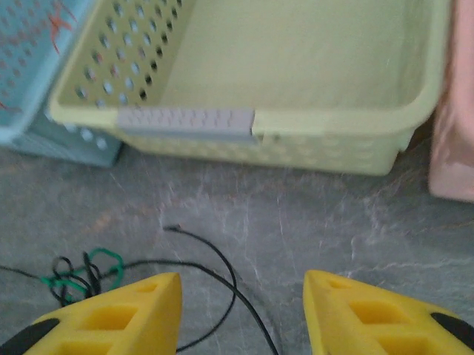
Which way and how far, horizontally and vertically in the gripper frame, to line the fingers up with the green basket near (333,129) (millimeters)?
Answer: Right: 34 millimeters, up: 41 millimeters.
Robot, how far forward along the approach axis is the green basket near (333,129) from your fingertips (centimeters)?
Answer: 3.3 centimeters.
